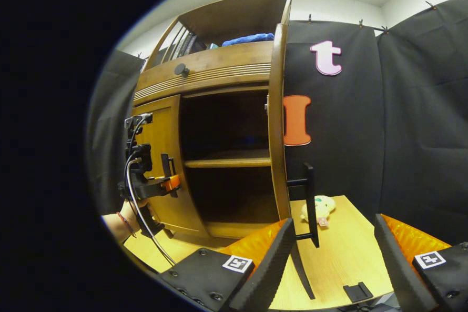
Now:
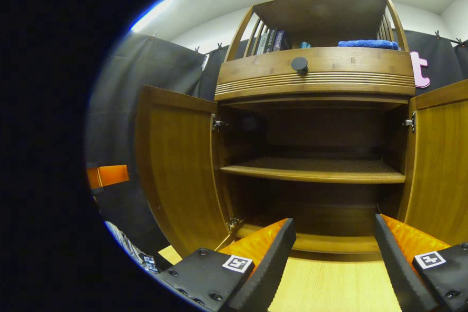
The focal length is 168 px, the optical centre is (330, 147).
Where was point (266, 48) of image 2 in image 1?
[179, 53]
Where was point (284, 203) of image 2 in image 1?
[202, 197]
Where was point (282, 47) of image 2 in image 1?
[192, 50]
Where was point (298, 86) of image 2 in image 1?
[179, 87]
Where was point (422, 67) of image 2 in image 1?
[334, 55]
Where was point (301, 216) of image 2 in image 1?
[213, 208]
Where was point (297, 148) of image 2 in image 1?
[204, 143]
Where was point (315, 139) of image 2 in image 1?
[217, 133]
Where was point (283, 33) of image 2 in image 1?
[195, 38]
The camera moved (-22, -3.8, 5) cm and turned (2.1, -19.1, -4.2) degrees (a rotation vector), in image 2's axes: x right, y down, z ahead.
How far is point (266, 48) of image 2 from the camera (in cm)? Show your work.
Same point in image 1: (179, 53)
Lens distortion: too large to triangulate
Depth by eye ≈ 57.1 cm
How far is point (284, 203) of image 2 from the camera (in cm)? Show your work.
Same point in image 1: (202, 197)
Lens distortion: too large to triangulate
Depth by eye ≈ 83.2 cm
